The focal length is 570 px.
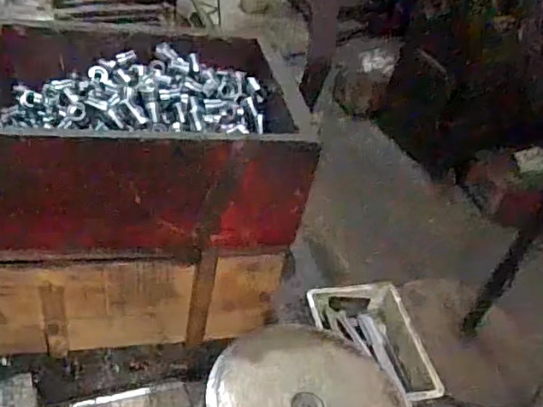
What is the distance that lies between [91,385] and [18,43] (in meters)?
0.420

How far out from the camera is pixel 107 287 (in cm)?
62.9

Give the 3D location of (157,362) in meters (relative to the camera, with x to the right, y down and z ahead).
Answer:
(-0.144, 0.201, 0.705)

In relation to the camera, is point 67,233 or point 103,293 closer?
point 67,233

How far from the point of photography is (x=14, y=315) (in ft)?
2.014

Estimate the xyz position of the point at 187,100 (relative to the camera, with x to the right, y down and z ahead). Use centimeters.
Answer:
(-9.5, -11.4, 63.8)

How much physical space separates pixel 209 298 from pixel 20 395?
0.246 metres

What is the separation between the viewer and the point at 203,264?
632 millimetres

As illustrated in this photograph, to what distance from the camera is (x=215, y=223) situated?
0.594 m

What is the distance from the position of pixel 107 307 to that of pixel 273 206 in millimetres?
228

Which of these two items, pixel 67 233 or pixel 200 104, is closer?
pixel 67 233

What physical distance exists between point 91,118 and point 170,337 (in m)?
0.289

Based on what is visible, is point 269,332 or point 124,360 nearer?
point 269,332

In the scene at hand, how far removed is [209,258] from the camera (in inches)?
24.71

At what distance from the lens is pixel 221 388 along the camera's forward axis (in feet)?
1.736

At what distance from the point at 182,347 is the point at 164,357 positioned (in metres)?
0.026

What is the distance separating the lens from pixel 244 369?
1.809 feet

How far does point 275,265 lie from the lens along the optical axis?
2.204 ft

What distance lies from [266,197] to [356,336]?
0.266 meters

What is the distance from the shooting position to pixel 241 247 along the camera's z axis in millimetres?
634

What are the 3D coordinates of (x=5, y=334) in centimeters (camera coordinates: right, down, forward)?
(-31.0, 15.3, 63.2)

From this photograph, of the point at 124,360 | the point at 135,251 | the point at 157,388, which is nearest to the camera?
the point at 157,388

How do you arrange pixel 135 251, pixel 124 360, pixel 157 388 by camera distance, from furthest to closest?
1. pixel 124 360
2. pixel 135 251
3. pixel 157 388
